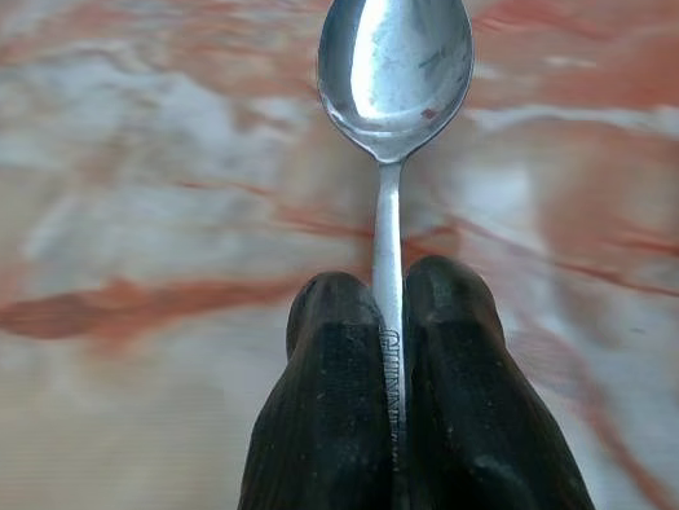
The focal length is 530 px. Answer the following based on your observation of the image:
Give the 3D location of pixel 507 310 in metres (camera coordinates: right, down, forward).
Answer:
(0.043, 0.014, 0.134)

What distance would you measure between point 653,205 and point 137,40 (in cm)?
22.8

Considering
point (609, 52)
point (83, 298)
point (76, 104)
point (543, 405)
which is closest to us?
point (543, 405)

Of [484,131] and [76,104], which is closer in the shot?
[484,131]

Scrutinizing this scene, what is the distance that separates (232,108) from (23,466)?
137 mm

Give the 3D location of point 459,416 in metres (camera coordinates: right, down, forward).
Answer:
(0.014, 0.019, 0.061)

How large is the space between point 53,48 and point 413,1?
0.670 ft

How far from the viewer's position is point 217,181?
0.182 meters

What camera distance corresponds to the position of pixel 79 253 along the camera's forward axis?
0.172 metres

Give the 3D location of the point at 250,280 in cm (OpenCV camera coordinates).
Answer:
(-2.6, 0.8, 15.4)

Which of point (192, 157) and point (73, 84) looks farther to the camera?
point (73, 84)

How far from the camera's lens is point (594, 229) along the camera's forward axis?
0.144 meters

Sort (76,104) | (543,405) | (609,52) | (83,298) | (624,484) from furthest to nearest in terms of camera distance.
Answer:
1. (76,104)
2. (609,52)
3. (83,298)
4. (624,484)
5. (543,405)

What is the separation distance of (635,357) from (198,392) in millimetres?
107

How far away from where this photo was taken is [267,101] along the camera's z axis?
8.04 inches

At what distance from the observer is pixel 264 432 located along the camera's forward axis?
0.206 ft

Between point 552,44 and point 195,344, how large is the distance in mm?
167

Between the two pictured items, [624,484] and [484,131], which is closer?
[624,484]

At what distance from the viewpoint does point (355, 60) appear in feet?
0.452

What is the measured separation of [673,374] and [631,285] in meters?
0.025

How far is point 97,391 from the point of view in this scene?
14.1 centimetres

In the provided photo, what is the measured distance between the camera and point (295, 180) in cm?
17.5

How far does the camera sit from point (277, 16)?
24.3 centimetres
